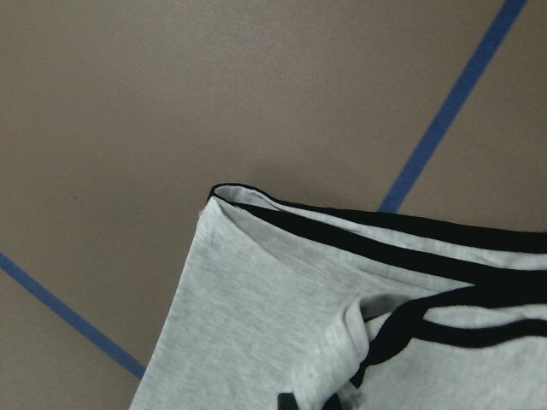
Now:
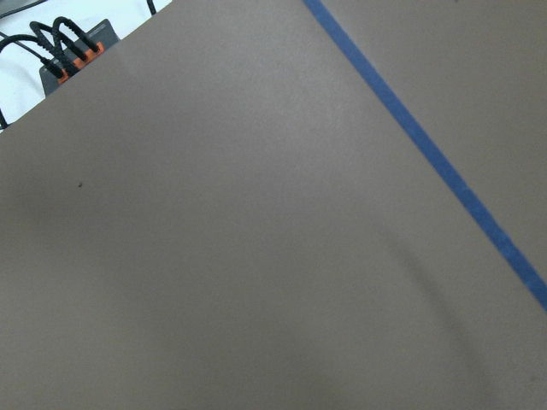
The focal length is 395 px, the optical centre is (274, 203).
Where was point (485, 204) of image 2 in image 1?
out of view
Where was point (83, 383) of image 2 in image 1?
[91, 133]
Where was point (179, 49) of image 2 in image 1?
out of view
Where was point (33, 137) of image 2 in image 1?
out of view
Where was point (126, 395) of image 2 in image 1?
[131, 118]
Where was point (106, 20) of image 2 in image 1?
out of view
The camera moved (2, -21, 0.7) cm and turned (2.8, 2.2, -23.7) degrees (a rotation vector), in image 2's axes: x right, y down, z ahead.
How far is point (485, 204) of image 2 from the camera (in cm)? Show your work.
Same point in image 1: out of view, so can't triangulate
Depth: about 24.6 cm
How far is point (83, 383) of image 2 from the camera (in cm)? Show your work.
Same point in image 1: (91, 133)
Lens distortion: small
With the camera's turn undone = (91, 133) rotated by (-2.8, -2.2, 23.7) degrees = (115, 80)
Shift in y = 80 - 383 = -303 px
Pixels from centre = 80 - 203 = -123 px
Depth = (focal length * move down - pixels from centre * move ahead) / shift = (395 * (-21) - (-123) * 0.7) / (-303) = (-8295 - (-86.1)) / (-303) = -8208.9 / (-303) = 27.1 cm
